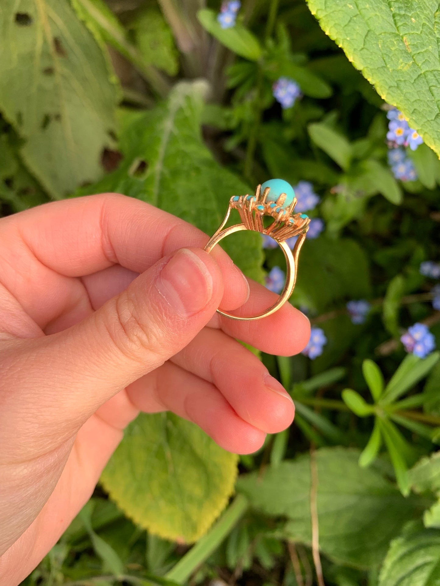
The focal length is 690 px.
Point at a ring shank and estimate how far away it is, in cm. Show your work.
Position in the image: (288, 275)
Edges: (224, 230), (284, 302)
Size in the image = sqrt((284 - 224)**2 + (302 - 230)**2) = 94 px
Actual size ~ 2.1 cm
Distance = focal length * actual size / size in the image = 690 * 2.1 / 94 = 15.4 cm
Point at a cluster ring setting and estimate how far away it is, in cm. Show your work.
Position in the image: (279, 230)
Edges: (267, 182), (269, 314)
Size in the image = sqrt((269 - 267)**2 + (314 - 182)**2) = 132 px
Actual size ~ 2.7 cm
Distance = focal length * actual size / size in the image = 690 * 2.7 / 132 = 14.1 cm
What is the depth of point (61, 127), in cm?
20.5
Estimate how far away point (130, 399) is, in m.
0.174
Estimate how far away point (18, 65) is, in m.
0.196
